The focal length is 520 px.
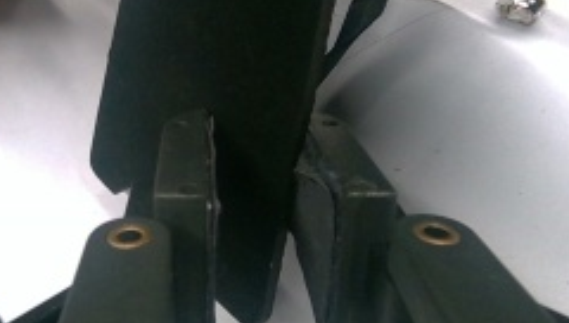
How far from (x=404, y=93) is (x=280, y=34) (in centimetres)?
8.0

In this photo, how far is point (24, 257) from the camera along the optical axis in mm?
145

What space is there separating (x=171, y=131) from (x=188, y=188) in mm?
20

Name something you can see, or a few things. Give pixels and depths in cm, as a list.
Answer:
- black stand (235, 15): 9.1 cm

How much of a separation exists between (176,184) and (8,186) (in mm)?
114

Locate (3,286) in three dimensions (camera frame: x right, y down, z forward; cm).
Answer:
(-8.1, 3.6, 14.2)

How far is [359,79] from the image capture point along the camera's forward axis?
0.533 ft

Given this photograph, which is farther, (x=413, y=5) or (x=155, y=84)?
(x=413, y=5)

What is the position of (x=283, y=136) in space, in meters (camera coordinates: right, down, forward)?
(0.000, -0.004, 0.088)

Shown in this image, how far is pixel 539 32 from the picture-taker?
0.162 metres

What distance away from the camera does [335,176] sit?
0.077 metres

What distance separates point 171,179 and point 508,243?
0.090 meters

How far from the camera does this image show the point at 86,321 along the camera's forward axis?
0.173 ft

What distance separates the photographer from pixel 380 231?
7.6cm

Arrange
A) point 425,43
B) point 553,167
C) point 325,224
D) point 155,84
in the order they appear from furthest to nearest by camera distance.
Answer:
point 425,43 > point 553,167 > point 155,84 > point 325,224

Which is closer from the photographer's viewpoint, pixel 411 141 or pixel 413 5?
pixel 411 141

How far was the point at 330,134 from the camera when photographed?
0.091 meters

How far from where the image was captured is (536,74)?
155 millimetres
